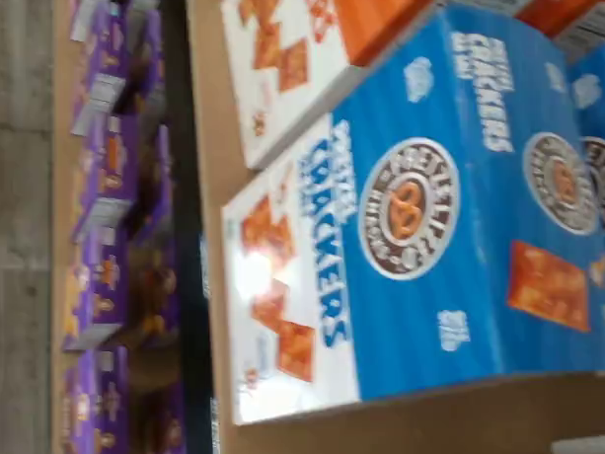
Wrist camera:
[INFO] camera range to the point at (20, 276) (inches): 40.1
[INFO] the point at (452, 280) distance from lens (inches): 8.2
[INFO] 3D dist the point at (452, 280) to the point at (33, 260) (inches): 38.5
[INFO] depth reading for the point at (456, 288) (inches): 8.1
